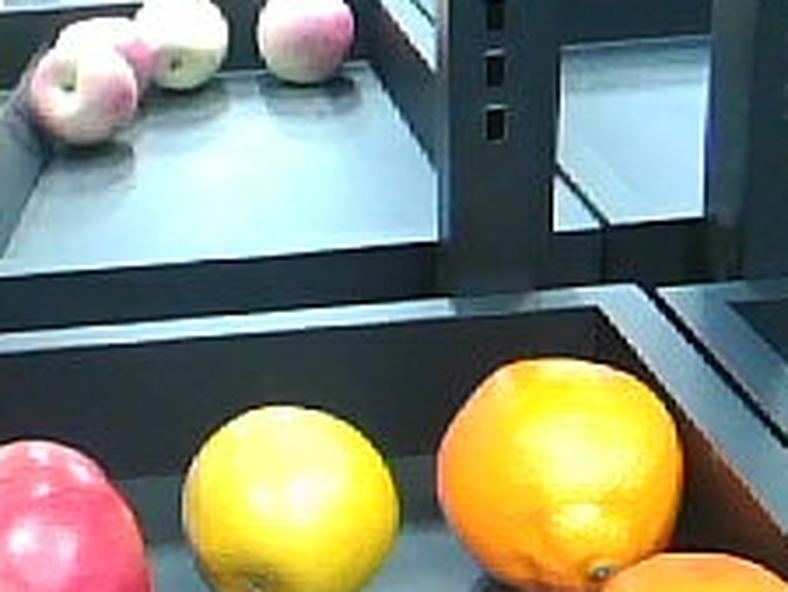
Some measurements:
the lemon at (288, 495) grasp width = 8 cm
